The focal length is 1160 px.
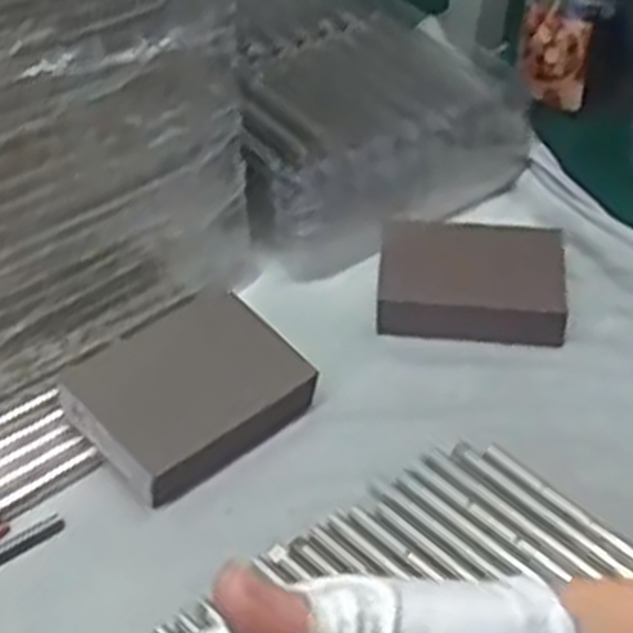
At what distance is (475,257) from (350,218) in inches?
2.82

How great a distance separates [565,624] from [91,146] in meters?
0.311

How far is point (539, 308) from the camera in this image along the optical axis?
58.1cm

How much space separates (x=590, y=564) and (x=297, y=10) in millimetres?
400

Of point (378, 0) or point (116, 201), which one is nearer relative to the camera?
point (116, 201)

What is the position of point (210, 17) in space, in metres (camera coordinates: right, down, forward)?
(-0.046, -0.133, 0.541)

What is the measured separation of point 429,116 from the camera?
0.656m

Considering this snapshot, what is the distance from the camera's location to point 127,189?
54.3 centimetres

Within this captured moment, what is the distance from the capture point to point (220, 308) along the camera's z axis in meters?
0.576

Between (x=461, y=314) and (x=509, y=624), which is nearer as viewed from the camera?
(x=509, y=624)

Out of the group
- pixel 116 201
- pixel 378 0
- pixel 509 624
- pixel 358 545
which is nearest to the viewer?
pixel 509 624

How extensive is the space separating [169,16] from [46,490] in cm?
21.5

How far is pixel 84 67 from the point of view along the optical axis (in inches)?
19.78

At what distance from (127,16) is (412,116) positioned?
20.2 cm

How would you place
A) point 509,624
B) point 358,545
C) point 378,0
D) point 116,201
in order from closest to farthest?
1. point 509,624
2. point 358,545
3. point 116,201
4. point 378,0

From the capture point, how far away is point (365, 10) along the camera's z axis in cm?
71.7

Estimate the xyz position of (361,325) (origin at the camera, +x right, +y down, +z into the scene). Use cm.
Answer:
(2.4, 0.5, 59.3)

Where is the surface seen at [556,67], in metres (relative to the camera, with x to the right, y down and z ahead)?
(0.149, -0.154, 0.725)

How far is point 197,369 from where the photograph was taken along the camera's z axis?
595mm

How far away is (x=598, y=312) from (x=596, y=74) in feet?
0.636

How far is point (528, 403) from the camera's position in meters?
0.561

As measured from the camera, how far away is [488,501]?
51.2 cm

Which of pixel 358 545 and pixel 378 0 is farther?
pixel 378 0
